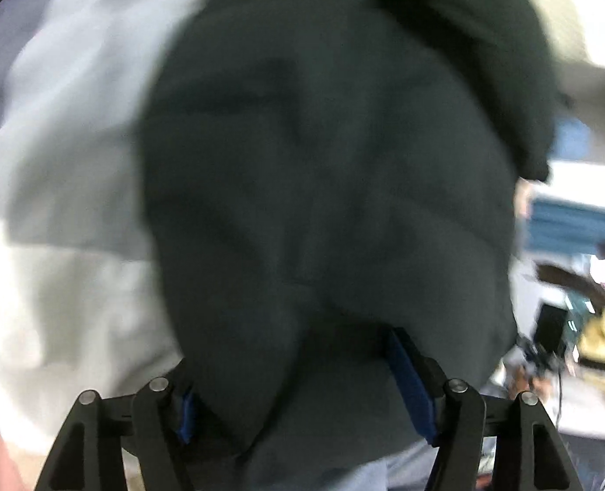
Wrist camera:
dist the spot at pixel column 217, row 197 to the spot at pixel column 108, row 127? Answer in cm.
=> About 5.8cm
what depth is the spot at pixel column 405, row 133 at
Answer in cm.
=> About 14.1cm
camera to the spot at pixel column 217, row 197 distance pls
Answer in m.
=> About 0.096m
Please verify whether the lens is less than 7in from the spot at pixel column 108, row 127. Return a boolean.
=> True
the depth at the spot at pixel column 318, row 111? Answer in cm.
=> About 11.3cm
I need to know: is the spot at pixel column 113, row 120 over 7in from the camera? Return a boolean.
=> False
